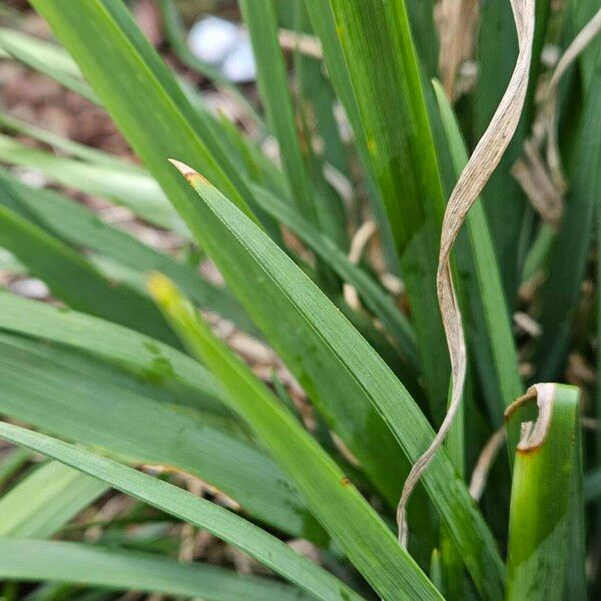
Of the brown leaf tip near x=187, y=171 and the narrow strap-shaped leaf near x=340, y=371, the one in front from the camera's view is the brown leaf tip.
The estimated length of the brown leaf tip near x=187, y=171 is 1 centimeter.
